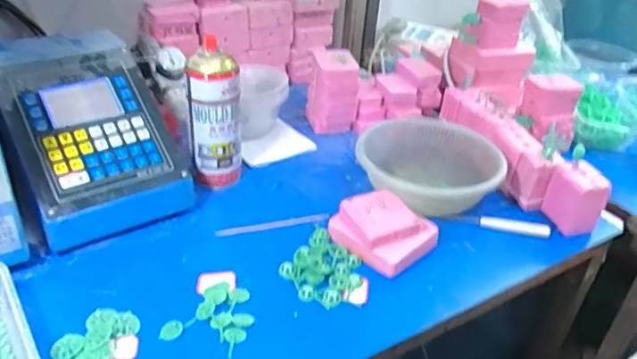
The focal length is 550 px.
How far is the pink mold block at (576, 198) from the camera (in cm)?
66.7
